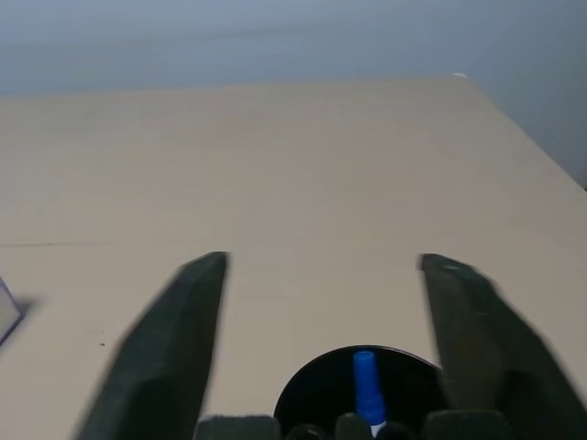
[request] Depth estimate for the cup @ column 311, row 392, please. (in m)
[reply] That's 0.20m.
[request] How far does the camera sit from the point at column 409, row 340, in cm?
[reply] It's about 35cm away.
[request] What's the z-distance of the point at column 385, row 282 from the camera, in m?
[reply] The depth is 0.42m.
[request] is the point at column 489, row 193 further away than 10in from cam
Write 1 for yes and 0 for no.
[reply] 1
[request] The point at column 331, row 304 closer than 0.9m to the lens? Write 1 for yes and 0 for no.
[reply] 1
